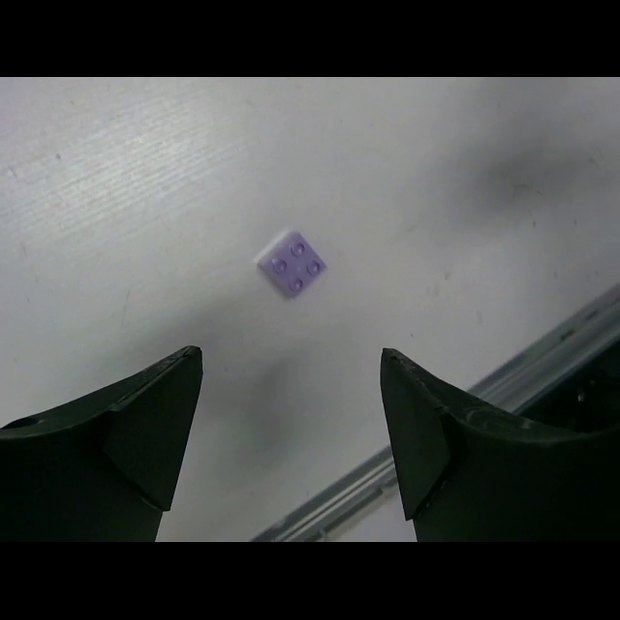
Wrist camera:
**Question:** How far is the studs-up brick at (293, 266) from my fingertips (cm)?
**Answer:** roughly 10.8 cm

